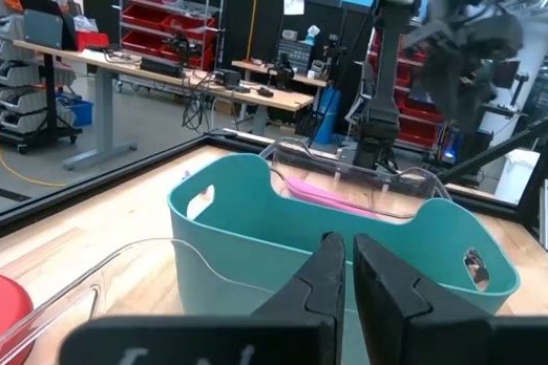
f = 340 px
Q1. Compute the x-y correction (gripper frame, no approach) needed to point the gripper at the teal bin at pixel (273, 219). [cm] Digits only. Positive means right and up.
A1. (-6.8, -11.7)

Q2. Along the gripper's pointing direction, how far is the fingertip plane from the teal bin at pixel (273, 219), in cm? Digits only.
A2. 27.9

